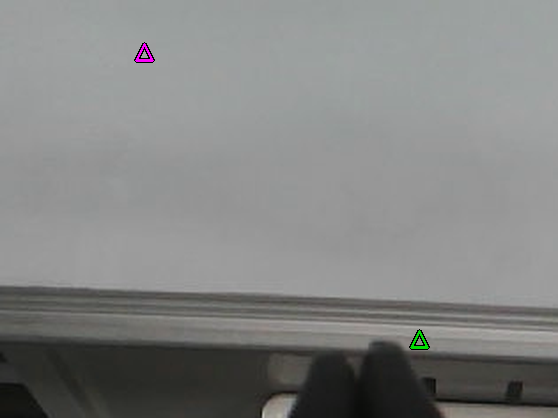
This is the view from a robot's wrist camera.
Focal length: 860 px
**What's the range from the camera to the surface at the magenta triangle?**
~27.1 cm.

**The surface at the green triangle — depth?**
~28.6 cm.

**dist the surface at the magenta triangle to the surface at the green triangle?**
~12.7 cm.

